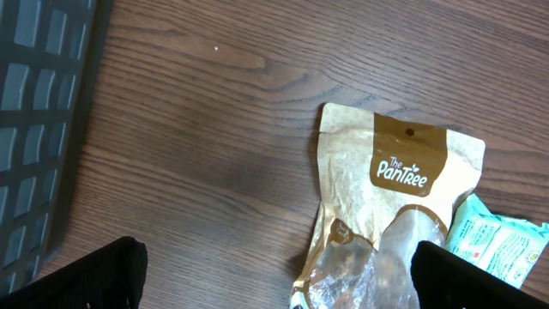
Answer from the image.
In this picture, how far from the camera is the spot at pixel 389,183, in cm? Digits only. 22.7
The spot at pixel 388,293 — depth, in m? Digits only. 0.239
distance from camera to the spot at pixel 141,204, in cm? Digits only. 26.4
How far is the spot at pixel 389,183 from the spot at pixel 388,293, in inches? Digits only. 3.8
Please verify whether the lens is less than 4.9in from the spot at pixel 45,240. no
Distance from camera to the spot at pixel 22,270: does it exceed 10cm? yes
